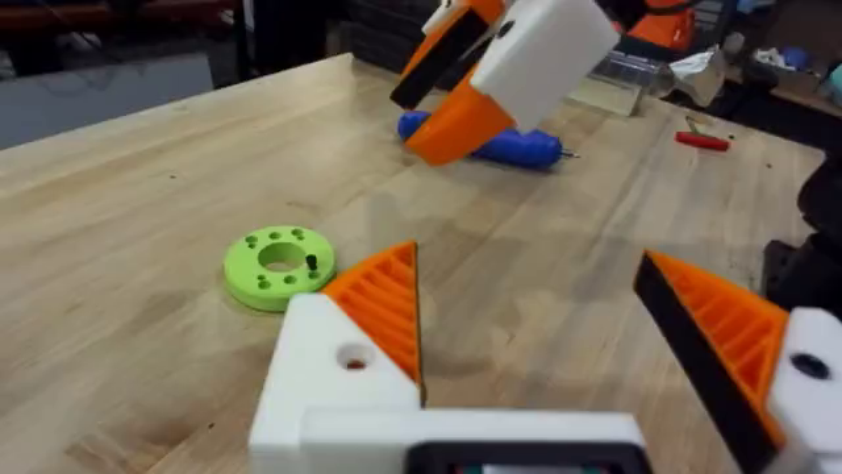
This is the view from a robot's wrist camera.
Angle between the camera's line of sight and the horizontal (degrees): 37
